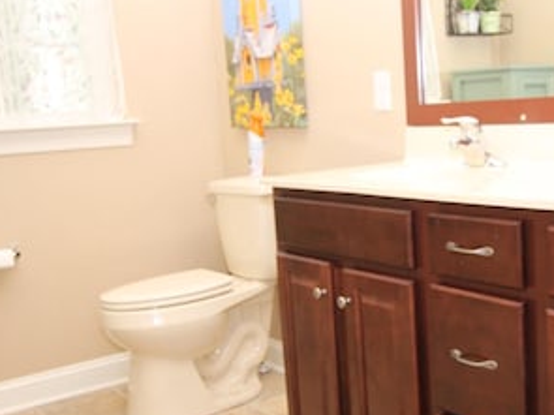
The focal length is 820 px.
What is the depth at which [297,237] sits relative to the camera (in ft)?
6.90

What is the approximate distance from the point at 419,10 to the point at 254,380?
1.48 meters

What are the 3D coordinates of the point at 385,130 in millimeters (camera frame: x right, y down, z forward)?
(338, -238, 2513)

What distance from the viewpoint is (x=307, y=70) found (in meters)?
2.82

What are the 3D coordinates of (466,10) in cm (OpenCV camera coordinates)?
(52, -54, 220)

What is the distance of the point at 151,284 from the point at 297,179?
922mm

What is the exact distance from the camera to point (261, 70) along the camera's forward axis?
3.06 metres

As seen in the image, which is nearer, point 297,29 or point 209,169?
point 297,29

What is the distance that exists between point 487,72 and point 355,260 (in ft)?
2.19

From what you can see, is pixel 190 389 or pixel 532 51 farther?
pixel 190 389

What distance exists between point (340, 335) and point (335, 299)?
91 millimetres

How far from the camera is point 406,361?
5.85 feet

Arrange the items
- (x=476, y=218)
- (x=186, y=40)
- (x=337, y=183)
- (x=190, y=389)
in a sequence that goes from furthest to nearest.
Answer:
(x=186, y=40) > (x=190, y=389) > (x=337, y=183) > (x=476, y=218)

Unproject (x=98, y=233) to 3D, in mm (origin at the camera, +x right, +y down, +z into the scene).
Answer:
(-679, 103, 3203)

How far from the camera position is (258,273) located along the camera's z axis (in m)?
2.87

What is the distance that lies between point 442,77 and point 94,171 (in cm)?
147

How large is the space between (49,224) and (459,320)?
6.26 feet

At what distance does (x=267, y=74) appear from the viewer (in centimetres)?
303

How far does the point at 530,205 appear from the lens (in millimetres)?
1422

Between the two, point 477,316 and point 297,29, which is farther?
point 297,29

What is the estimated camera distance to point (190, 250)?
341 centimetres

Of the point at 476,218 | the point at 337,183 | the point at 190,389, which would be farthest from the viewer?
the point at 190,389

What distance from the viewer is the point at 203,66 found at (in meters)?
3.37
